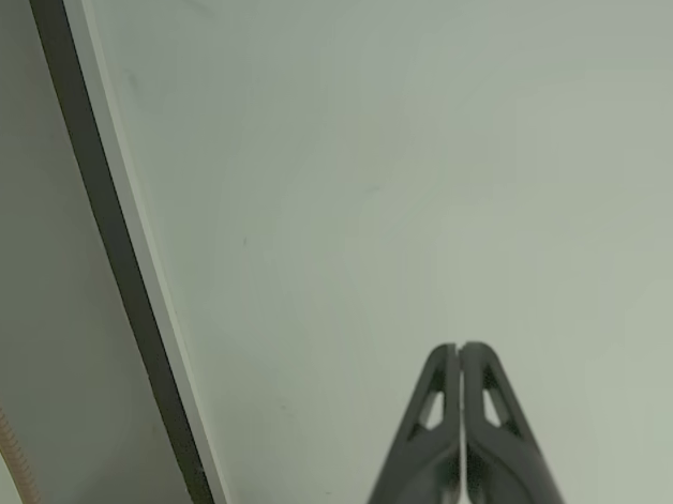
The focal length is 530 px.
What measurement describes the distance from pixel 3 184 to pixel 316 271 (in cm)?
35.7

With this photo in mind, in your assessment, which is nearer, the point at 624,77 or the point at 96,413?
the point at 624,77

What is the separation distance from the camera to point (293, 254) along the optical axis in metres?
0.747

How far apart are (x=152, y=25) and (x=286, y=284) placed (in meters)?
0.344

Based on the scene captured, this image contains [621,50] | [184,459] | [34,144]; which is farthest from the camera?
[184,459]

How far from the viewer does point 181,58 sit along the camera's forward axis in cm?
68.1

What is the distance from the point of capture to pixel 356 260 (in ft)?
2.390

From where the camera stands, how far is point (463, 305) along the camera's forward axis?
716 mm

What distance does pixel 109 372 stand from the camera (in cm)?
80.5

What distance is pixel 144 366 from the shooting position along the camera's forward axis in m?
0.878

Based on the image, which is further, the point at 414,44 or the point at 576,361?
the point at 576,361

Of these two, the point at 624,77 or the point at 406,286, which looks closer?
the point at 624,77

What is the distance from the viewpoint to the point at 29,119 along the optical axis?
2.274 feet

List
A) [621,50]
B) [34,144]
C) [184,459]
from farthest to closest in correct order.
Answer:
[184,459], [34,144], [621,50]

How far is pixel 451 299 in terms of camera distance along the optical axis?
0.718 m

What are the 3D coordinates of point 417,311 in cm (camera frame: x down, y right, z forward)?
(8.5, 11.5, 73.7)

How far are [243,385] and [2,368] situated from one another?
0.322 metres

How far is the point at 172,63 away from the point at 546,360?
0.619 metres

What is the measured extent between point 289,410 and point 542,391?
16.07 inches

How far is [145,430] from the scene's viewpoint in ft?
2.860

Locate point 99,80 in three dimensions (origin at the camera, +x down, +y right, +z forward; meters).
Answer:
(-0.199, -0.272, 0.706)

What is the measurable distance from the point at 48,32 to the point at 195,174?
217 millimetres

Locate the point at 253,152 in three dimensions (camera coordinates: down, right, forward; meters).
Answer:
(-0.122, -0.098, 0.705)
